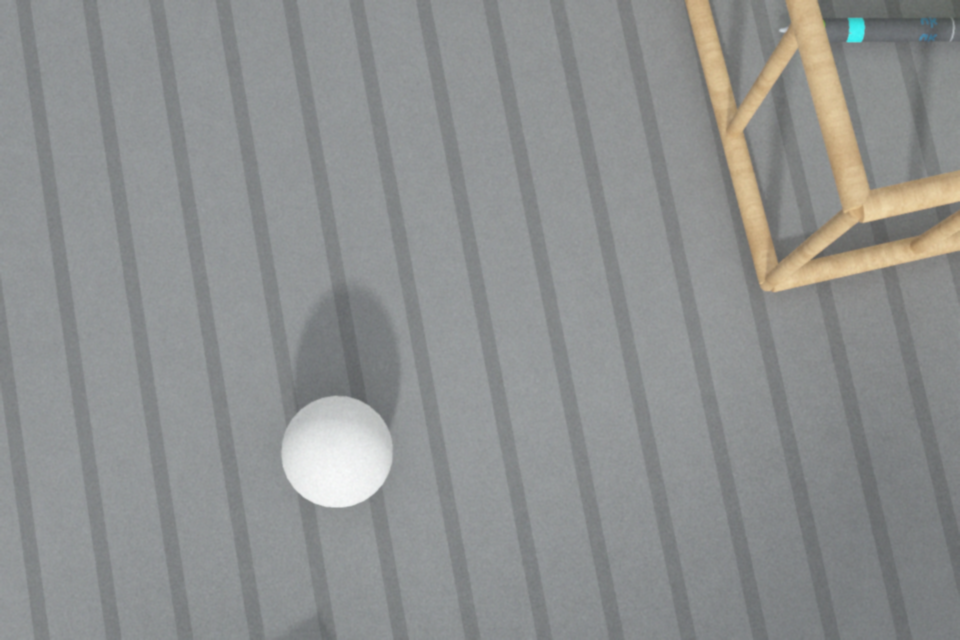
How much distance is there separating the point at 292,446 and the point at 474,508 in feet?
0.22

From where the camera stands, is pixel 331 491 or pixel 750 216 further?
pixel 750 216

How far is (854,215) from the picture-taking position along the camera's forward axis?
0.33m

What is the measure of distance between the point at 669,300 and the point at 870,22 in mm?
117

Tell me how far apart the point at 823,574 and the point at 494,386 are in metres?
0.12

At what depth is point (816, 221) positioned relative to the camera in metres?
0.44

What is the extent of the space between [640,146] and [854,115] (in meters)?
0.07

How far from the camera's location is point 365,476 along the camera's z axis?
0.40 meters

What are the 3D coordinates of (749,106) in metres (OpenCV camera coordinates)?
(0.084, -0.066, 0.405)

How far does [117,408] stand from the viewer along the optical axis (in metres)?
0.43

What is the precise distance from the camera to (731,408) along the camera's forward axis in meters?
0.43

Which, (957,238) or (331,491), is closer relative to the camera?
(331,491)

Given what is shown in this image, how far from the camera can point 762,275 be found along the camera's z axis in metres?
0.43

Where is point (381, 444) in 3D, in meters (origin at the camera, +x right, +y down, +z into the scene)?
(-0.031, 0.039, 0.405)

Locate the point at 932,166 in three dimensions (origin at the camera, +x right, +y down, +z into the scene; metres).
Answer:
(0.154, -0.052, 0.445)

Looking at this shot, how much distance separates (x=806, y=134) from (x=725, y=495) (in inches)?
4.97

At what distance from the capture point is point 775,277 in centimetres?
41.8

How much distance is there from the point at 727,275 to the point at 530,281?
6.6 cm

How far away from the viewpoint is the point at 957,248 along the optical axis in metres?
0.43

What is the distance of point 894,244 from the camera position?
1.418 ft
